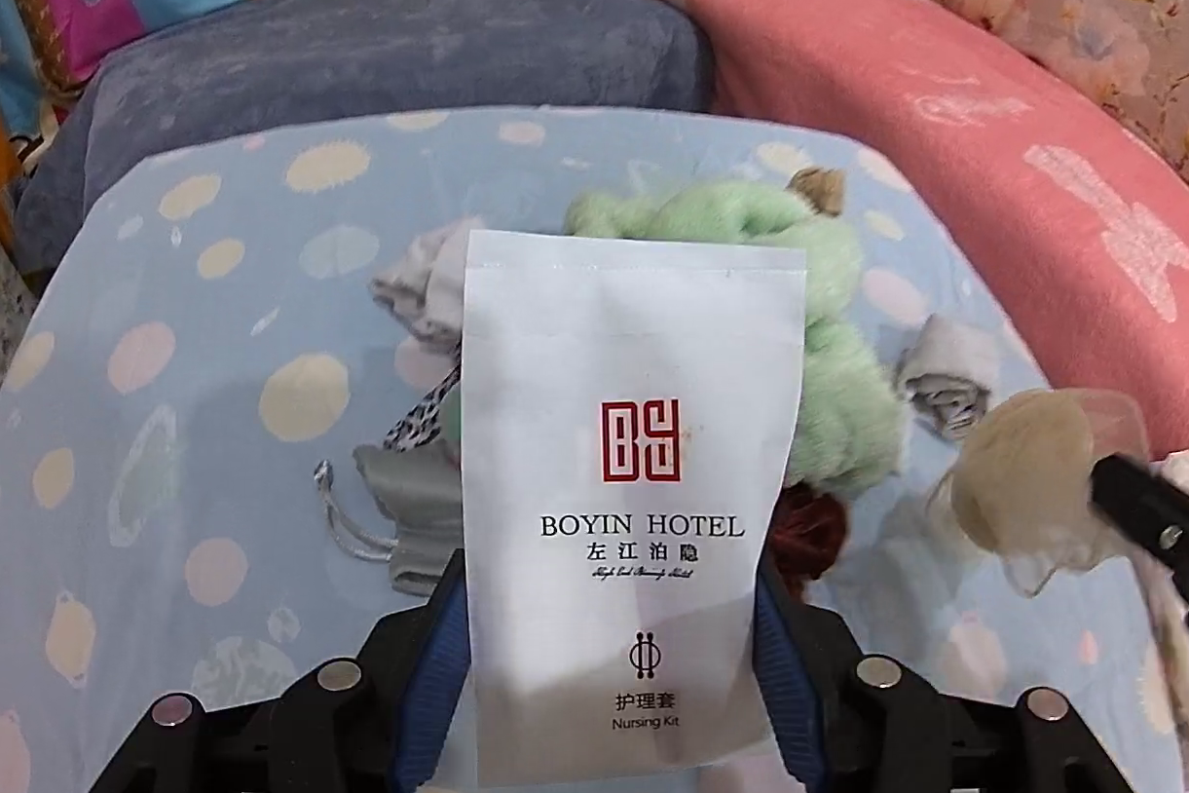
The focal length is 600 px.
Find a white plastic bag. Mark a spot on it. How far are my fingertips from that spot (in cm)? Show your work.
Where the fingertips would meet: at (604, 557), depth ≈ 13.1 cm
White plastic bag: at (628, 373), depth ≈ 11.1 cm
Ahead = object depth - fingertip depth = 11.1 - 13.1 = -2.0 cm
Right of the fingertips ≈ 0.5 cm
Down from the fingertips ≈ -4.0 cm
Distance = sqrt(ahead^2 + right^2 + down^2) = sqrt((-2.0)^2 + 0.5^2 + (-4.0)^2) = 4.5 cm
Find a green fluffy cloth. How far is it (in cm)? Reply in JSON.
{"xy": [849, 408], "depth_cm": 19.1}
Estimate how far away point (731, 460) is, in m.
0.111
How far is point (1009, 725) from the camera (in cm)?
6.3
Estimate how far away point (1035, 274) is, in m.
0.404
